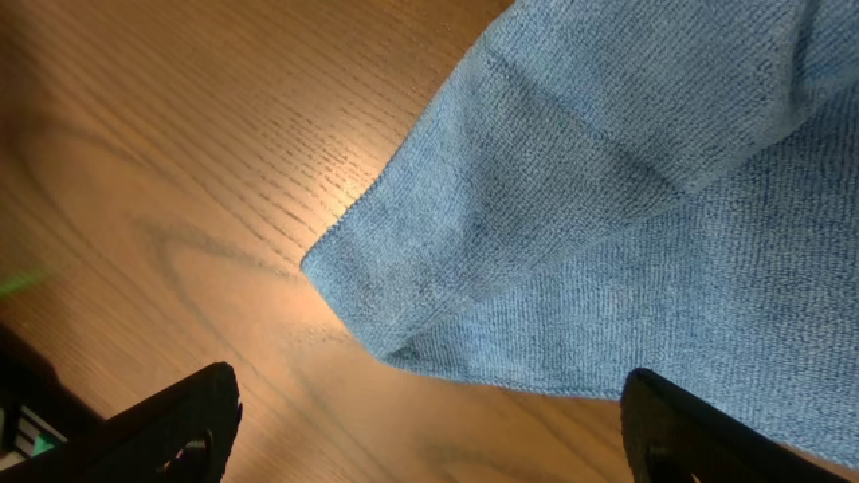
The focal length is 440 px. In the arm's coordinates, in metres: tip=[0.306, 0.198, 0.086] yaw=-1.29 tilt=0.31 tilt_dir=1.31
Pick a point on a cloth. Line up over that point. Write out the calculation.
Cloth: at (600, 227)
Where the gripper would land: (481, 274)
Offset right in the image ≈ 0.041 m
Offset up in the image ≈ 0.023 m
Image right, in the arm's axes = (cos(yaw), sin(yaw)) = (cos(-1.29), sin(-1.29)) = (0.277, -0.961)
Image up, in the arm's axes = (-sin(yaw), cos(yaw)) = (0.961, 0.277)
Move = offset right × image right + offset up × image up = 0.041 × (0.277, -0.961) + 0.023 × (0.961, 0.277) = (0.033, -0.033) m
New position = tip + move = (0.306, 0.198) + (0.033, -0.033) = (0.339, 0.165) m
Length of the move = √(0.033² + (-0.033)²) = 0.047 m
Lined up before moving (within 0.02 m)? 0.047 ≥ 0.02, so no
